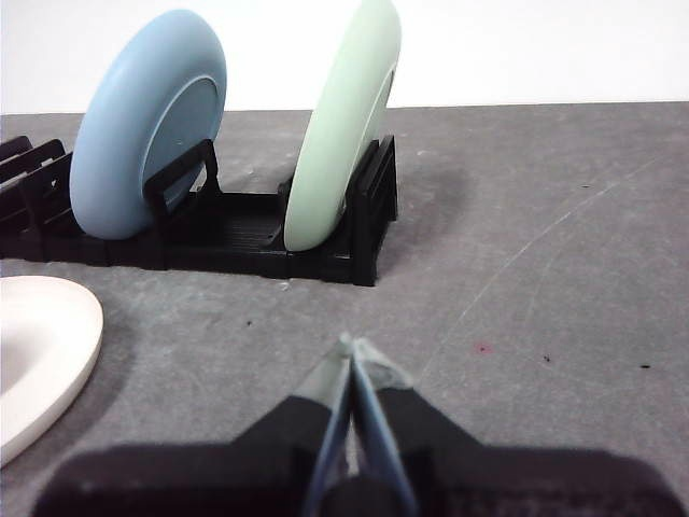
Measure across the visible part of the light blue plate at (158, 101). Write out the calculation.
Physical size: about 18.0 cm
Edges: (76, 218), (213, 32)
Size in the image = sqrt((213 - 76)^2 + (218 - 32)^2) = 231 px
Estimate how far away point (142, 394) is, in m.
0.295
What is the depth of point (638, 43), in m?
0.651
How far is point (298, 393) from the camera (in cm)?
9.6
